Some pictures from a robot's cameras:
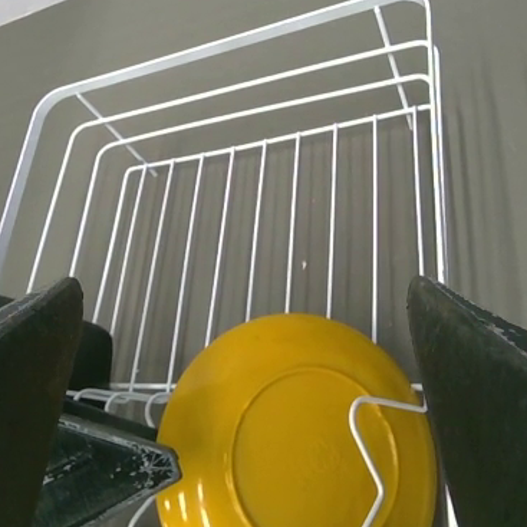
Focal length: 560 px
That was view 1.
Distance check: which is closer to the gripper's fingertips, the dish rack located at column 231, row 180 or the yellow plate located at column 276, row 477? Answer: The yellow plate
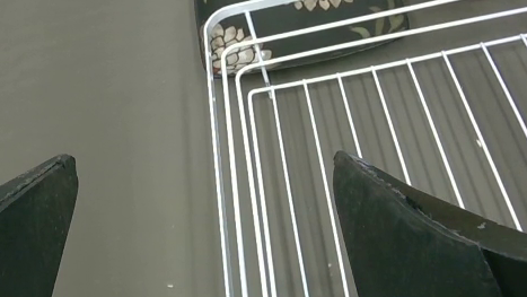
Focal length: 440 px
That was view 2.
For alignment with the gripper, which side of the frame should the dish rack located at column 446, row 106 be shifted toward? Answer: Left
